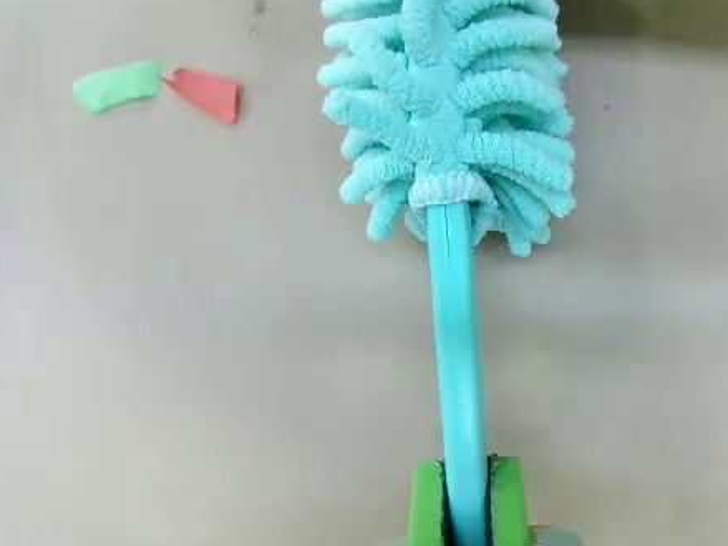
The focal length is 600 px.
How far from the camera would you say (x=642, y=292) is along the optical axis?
196mm

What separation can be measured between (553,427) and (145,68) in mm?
246

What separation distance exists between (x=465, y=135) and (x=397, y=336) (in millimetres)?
101

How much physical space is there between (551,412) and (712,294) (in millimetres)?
72

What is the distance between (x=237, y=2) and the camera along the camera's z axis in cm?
26.4

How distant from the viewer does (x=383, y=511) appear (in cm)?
21.3

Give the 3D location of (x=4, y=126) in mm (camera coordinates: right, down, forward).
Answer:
(-213, -89, 305)

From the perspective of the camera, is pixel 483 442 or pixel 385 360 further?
pixel 385 360

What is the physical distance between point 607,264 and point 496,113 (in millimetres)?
89

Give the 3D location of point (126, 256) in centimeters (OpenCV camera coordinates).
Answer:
(-10.9, -0.9, 26.3)

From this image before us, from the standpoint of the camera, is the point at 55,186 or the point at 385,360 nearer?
the point at 385,360

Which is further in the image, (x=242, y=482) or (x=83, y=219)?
(x=83, y=219)

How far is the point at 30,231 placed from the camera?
28.6 centimetres

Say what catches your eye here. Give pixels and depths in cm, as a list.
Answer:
- scraps (121,87): 27.7 cm
- duster (451,110): 13.7 cm

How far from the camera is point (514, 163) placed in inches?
5.37

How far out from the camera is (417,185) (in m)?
0.138

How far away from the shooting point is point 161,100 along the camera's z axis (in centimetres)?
26.8

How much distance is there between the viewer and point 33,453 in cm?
27.0
